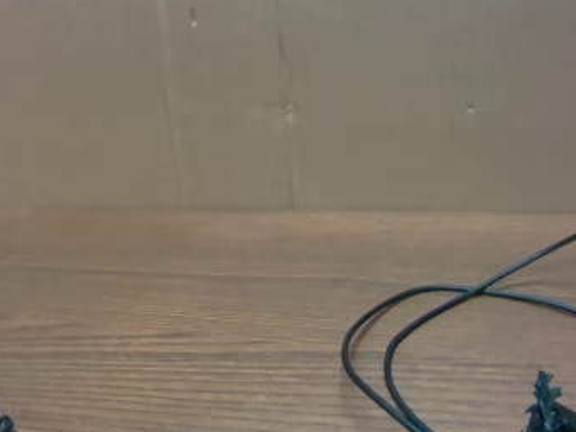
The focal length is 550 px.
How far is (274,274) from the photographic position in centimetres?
52.4

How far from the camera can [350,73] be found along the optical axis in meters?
0.59

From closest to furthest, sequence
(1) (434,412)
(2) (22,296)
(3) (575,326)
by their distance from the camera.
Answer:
(1) (434,412)
(3) (575,326)
(2) (22,296)

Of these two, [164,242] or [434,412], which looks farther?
[164,242]

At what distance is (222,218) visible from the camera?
662 mm

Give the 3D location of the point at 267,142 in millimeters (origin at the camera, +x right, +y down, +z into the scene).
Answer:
(-24, -86, 645)

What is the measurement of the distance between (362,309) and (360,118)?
0.782 feet

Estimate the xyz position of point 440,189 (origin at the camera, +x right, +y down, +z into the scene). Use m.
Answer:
(0.168, -0.029, 0.617)

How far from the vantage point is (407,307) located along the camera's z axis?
1.491ft

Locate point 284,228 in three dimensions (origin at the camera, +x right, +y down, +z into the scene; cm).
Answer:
(-0.4, 1.4, 62.0)

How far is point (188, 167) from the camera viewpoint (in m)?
0.68

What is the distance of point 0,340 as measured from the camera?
461 millimetres

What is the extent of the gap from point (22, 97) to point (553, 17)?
623 millimetres

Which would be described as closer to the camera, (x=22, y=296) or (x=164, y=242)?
(x=22, y=296)

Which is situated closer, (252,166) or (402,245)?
(402,245)

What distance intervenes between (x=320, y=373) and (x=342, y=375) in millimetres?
16

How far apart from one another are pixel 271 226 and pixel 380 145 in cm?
15.2

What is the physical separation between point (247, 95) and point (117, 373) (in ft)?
1.15

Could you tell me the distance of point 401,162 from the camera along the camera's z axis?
617mm

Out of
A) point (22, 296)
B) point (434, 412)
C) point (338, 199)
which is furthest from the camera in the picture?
point (338, 199)

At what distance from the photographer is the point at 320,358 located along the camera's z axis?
40.4 cm

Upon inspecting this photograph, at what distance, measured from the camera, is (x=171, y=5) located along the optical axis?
2.006ft

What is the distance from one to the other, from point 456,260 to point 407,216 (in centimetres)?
11.1
